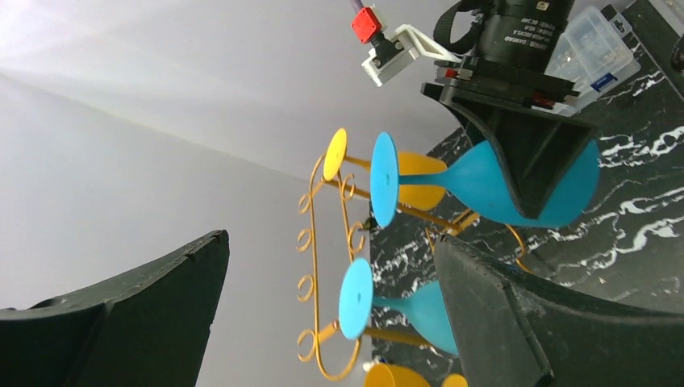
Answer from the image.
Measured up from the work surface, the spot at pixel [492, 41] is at 0.350m.
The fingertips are 0.450m off the work surface.
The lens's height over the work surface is 0.512m.
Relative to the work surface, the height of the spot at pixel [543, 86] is 0.314m.
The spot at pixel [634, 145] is 0.000m above the work surface.
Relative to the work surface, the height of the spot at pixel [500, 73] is 0.344m.
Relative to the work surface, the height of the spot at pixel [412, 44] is 0.395m.
